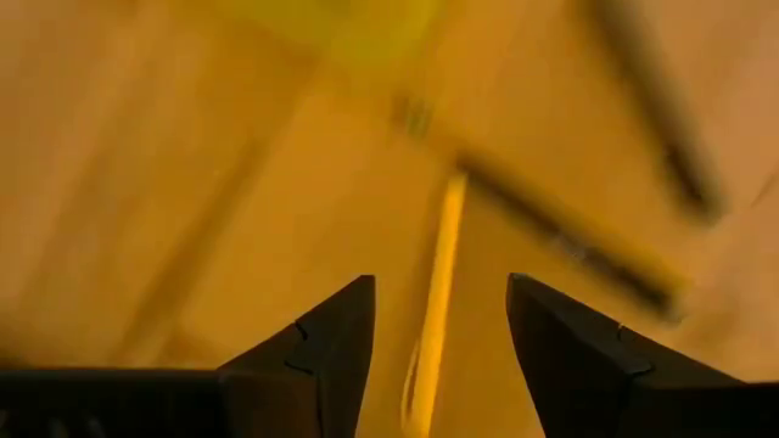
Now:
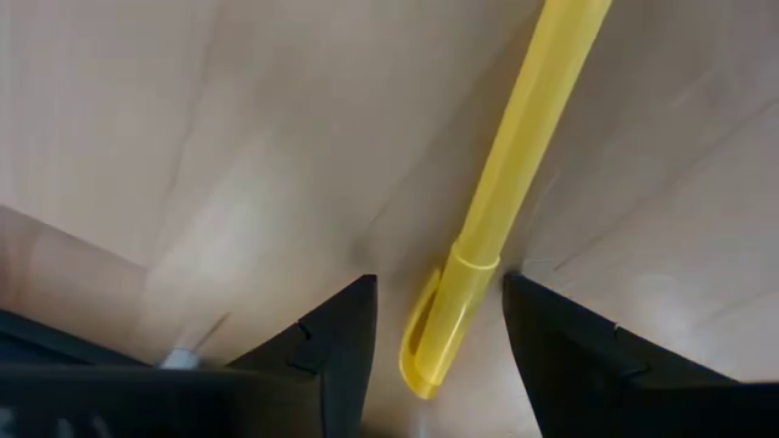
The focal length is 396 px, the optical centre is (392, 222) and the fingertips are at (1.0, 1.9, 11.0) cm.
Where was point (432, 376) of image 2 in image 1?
[425, 426]
